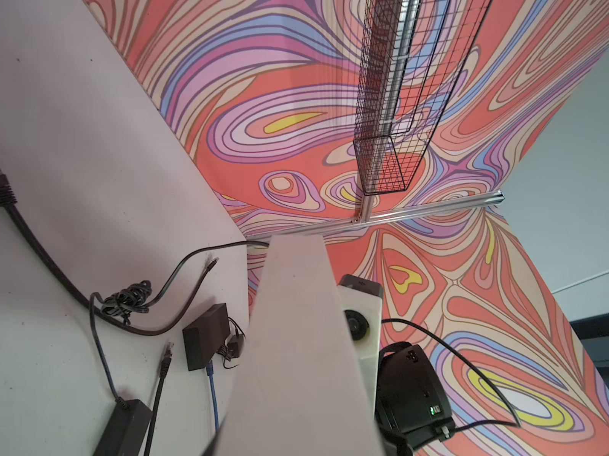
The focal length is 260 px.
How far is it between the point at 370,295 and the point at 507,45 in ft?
2.115

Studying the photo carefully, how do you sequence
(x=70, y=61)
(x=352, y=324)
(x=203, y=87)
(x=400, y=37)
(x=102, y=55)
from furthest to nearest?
(x=203, y=87), (x=400, y=37), (x=102, y=55), (x=70, y=61), (x=352, y=324)

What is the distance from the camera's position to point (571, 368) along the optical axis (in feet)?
2.363

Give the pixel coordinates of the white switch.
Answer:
[295, 355]

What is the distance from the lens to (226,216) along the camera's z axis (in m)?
0.738

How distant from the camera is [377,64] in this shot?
0.483 meters

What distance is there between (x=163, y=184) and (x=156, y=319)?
210 mm

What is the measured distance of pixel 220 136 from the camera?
1.894 feet

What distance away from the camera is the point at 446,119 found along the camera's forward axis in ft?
2.174

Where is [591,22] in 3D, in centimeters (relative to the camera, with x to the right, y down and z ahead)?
(57.0, -38.3, 52.4)

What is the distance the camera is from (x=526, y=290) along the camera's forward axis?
81.6 cm

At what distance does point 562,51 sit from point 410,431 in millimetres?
770

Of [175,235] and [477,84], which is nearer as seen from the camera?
[175,235]

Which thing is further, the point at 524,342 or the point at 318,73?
the point at 524,342

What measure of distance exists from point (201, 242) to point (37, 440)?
38.1cm

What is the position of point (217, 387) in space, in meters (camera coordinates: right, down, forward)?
(-0.180, 0.306, 0.522)

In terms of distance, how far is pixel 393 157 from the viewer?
687 millimetres

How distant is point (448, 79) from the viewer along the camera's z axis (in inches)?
22.00
